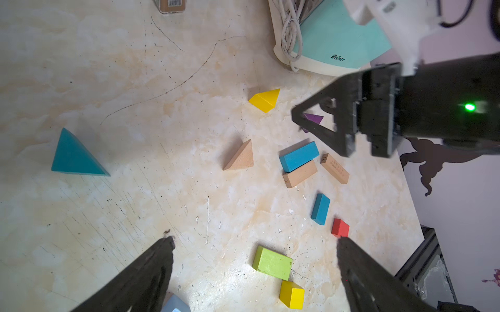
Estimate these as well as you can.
(1) Fingertips: closer than 20 cm to the red block? (Y/N)
Solution: N
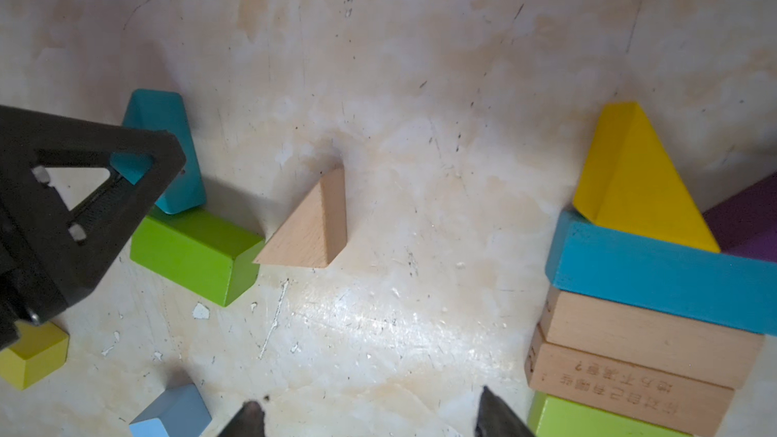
(2) Fingertips: closer than 30 cm to the wood block at (632, 196)? (Y/N)
Solution: Y
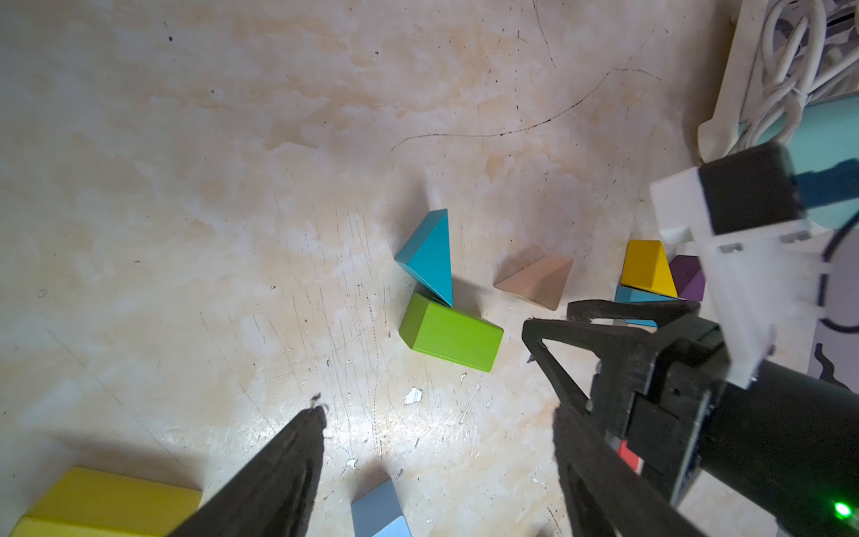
(3) Fingertips: closer than 20 cm to the wood block at (443, 332)? (Y/N)
Solution: Y
